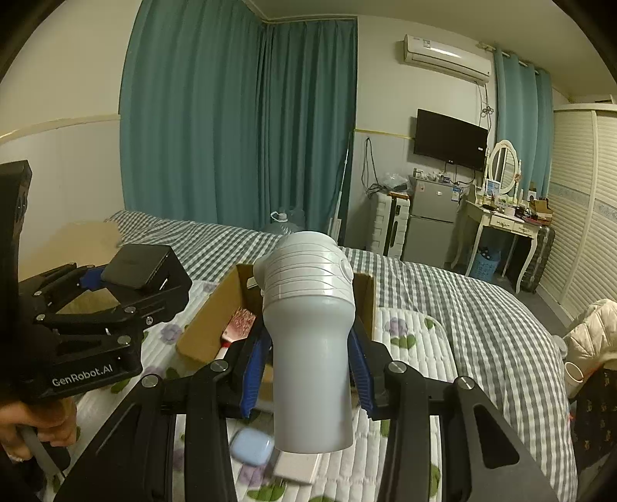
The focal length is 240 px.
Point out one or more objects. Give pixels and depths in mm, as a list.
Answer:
- white bottle (308, 347): 89 mm
- box (216, 320): 321 mm

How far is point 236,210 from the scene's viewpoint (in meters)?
1.975

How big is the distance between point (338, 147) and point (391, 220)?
90.0cm

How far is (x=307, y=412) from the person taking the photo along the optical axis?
0.076 metres

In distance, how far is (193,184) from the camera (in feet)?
4.414

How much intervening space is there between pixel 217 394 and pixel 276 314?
40mm

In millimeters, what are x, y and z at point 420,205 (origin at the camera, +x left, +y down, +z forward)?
(-883, -426, 1705)

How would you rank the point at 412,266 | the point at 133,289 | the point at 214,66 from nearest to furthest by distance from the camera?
1. the point at 133,289
2. the point at 412,266
3. the point at 214,66

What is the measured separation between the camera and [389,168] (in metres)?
1.988

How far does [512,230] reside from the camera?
147.1 centimetres

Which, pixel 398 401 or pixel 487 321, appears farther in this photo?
pixel 487 321

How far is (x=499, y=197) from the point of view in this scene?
1598 millimetres

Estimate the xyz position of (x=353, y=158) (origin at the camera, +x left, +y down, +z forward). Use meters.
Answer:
(-0.423, -0.943, 2.053)

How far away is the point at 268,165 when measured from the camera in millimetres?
2246

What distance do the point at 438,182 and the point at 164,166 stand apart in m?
1.963

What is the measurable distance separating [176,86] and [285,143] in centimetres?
132.7

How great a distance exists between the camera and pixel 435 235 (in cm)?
179.0

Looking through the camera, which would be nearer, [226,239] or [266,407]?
[266,407]
